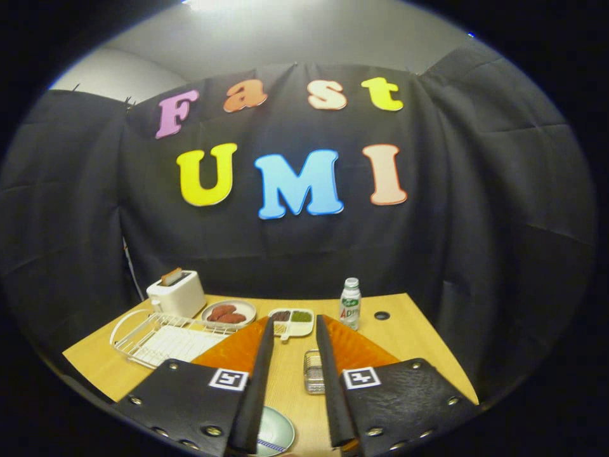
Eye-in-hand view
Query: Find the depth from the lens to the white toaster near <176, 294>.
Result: approximately 21.2 inches
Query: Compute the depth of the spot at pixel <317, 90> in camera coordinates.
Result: approximately 30.1 inches
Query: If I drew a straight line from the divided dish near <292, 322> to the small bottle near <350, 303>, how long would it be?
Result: approximately 8.4 inches
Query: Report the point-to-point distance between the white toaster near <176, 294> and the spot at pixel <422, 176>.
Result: approximately 42.7 inches
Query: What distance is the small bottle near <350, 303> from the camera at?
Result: approximately 20.1 inches
